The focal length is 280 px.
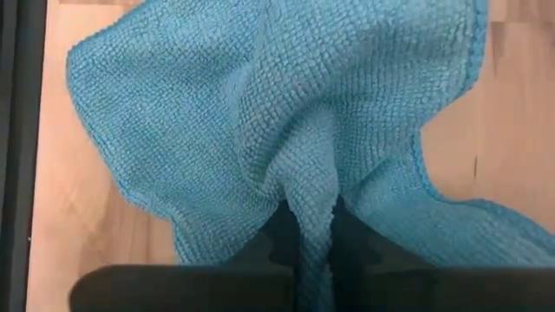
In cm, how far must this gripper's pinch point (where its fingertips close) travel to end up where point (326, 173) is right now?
2.7

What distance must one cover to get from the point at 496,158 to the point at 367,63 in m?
0.06

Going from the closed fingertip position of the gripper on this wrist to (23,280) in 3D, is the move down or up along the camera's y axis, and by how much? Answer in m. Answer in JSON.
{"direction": "down", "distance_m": 0.029}

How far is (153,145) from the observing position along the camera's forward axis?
0.10 meters

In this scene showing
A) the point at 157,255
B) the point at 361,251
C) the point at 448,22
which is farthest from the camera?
the point at 157,255

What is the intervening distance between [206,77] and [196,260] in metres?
0.06

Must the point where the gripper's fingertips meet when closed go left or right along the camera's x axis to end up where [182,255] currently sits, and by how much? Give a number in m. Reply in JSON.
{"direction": "left", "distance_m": 0.044}

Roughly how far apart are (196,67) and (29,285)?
0.10m

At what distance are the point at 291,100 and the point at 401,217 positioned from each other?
0.176 ft

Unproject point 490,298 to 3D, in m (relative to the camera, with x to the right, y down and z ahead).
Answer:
(0.027, 0.018, 0.035)

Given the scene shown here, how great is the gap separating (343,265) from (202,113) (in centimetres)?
6.7

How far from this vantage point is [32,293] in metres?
0.11

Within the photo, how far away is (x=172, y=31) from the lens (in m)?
0.09

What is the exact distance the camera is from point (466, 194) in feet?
0.32

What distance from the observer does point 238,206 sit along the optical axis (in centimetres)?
9.8

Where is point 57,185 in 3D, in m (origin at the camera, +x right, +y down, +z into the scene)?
(-0.083, 0.011, 0.105)

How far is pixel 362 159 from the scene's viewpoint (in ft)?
0.31

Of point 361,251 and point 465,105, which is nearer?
point 361,251

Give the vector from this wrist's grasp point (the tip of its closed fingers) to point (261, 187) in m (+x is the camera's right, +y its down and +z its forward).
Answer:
(-0.016, -0.008, -0.013)

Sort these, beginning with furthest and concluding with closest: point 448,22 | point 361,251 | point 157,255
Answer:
point 157,255
point 448,22
point 361,251

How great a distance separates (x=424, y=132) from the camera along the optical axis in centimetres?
9.7

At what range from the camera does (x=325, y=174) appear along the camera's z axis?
0.283 feet

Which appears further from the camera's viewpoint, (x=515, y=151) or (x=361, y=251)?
(x=515, y=151)

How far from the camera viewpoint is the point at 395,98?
91 mm

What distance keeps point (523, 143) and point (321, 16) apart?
8.1 cm

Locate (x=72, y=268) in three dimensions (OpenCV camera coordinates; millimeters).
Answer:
(-78, 42, 105)
